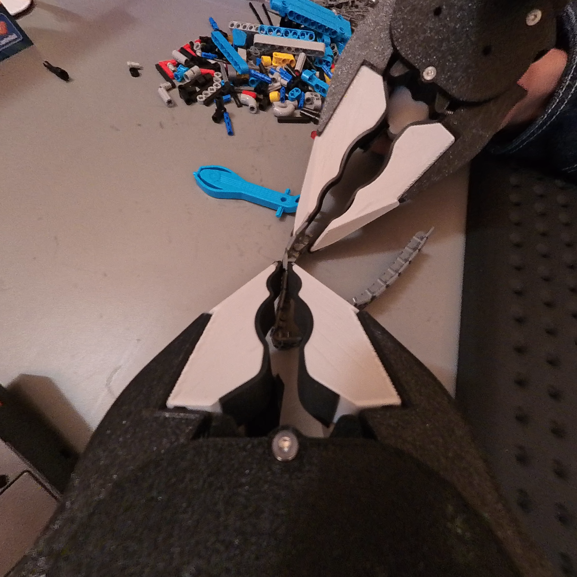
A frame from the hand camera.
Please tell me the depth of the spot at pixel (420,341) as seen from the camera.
About 0.177 m from the camera.
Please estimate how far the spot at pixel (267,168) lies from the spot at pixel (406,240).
Somewhere around 0.135 m.
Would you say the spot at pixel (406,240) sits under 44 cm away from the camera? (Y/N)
Y.
